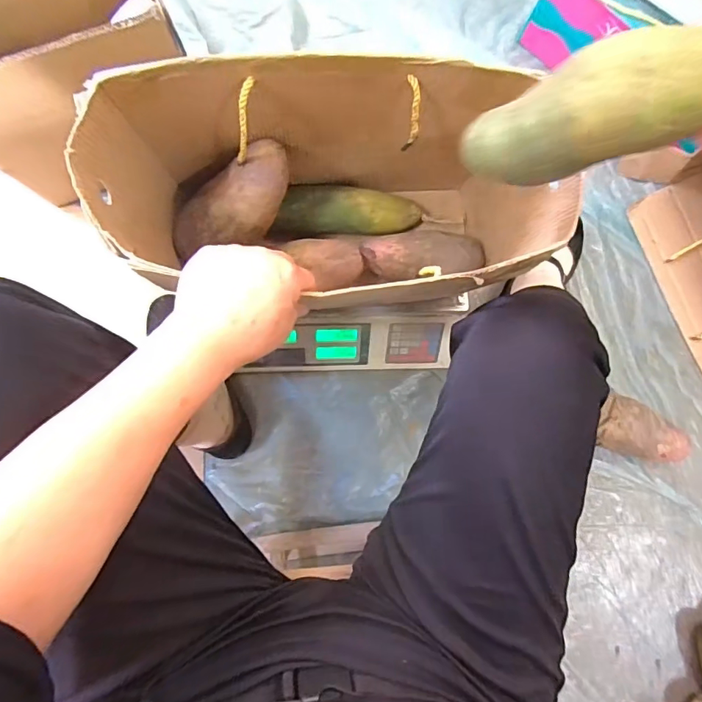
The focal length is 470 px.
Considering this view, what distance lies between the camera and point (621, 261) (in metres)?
0.76

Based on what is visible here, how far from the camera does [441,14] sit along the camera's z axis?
30.93 inches

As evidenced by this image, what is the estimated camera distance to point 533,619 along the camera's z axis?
329mm

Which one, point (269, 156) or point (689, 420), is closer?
point (269, 156)

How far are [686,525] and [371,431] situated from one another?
1.758 feet

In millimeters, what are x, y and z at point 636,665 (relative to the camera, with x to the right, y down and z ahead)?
(447, 492, 707)

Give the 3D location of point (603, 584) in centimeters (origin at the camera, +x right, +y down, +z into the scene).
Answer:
(39.4, 36.3, 71.0)

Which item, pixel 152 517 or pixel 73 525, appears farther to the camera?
pixel 152 517

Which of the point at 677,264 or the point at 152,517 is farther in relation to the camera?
the point at 677,264

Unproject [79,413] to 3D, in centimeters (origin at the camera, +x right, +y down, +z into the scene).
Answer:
(-14.7, 3.4, 26.8)

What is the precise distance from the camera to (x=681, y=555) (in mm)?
725

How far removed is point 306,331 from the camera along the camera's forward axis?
0.66 m

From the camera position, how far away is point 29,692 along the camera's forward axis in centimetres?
21.1

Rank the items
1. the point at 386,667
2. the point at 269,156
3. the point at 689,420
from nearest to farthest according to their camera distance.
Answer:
the point at 386,667, the point at 269,156, the point at 689,420

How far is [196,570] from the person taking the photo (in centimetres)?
35.8

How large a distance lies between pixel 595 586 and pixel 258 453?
555 mm

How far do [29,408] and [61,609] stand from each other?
0.13 meters

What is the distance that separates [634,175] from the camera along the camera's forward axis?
2.553ft

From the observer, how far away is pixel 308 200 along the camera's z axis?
1.915ft

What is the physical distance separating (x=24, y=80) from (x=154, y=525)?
461mm

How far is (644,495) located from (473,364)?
0.59 meters

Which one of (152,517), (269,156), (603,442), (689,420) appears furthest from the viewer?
(689,420)

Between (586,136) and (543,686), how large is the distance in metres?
0.38
